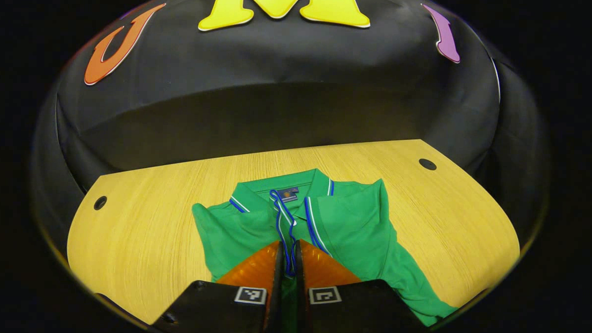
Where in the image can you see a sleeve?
(282,220)

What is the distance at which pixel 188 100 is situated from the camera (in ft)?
0.64

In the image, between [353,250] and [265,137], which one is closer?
[353,250]

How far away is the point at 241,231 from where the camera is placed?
6.79 inches

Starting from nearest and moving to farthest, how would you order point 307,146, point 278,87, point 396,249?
point 396,249 → point 278,87 → point 307,146

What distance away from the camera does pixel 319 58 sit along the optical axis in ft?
0.68

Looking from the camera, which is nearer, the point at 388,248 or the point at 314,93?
the point at 388,248

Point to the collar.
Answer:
[289, 185]

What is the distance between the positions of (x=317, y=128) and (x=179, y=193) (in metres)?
0.29

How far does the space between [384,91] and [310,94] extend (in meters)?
0.17

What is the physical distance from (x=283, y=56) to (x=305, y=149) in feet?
0.69

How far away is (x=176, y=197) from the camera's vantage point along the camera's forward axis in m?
0.20

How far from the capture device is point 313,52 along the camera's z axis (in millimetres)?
197

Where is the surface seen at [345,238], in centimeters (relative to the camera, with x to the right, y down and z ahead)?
(5.9, 9.7, 16.4)

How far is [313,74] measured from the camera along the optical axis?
224mm

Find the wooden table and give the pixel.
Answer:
[147,235]

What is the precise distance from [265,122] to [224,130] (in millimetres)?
76

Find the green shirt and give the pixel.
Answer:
(349, 226)

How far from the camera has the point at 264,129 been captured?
27.8 cm

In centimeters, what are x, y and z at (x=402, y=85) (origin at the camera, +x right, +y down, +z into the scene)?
(24.6, -20.8, 25.3)

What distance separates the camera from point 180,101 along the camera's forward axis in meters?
0.19
